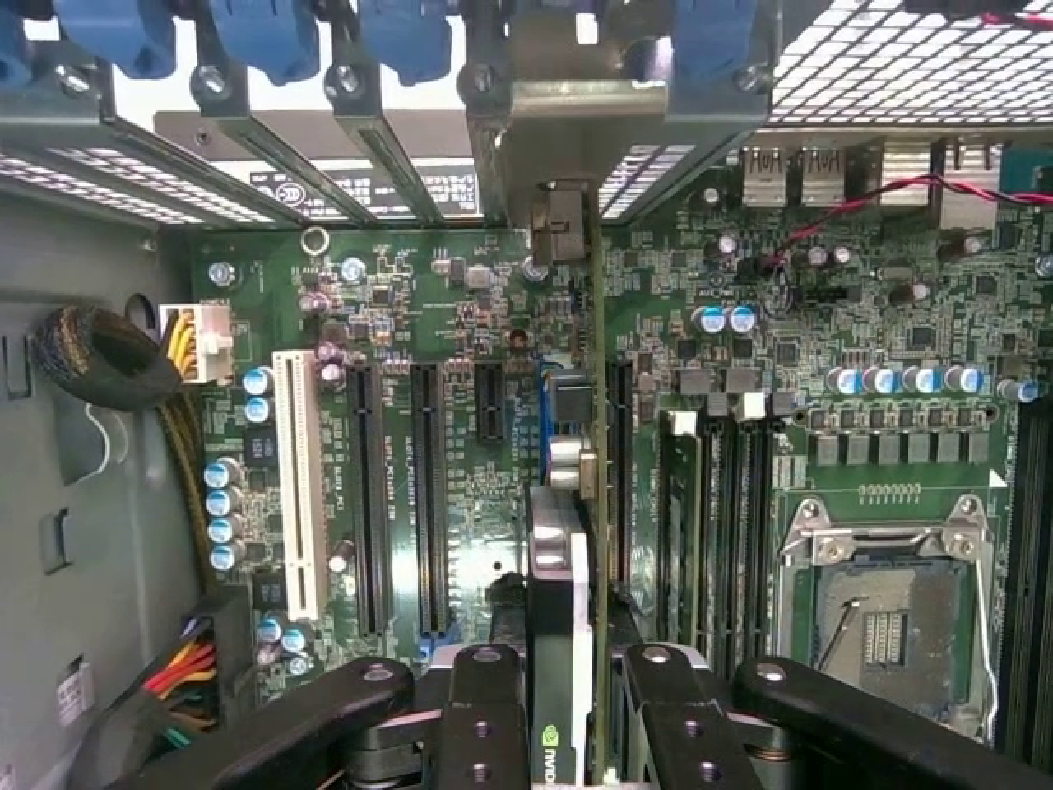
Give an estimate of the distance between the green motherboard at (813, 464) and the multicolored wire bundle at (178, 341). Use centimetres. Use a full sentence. distance from the green motherboard at (813, 464) to the multicolored wire bundle at (178, 341) is roughly 20.1 cm
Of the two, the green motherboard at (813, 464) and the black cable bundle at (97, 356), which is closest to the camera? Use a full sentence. In this photo, of the green motherboard at (813, 464) and the black cable bundle at (97, 356), the one closer to the camera is the black cable bundle.
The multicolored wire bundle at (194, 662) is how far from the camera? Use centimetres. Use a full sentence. Seen from the camera, the multicolored wire bundle at (194, 662) lies at a depth of 18.9 cm.
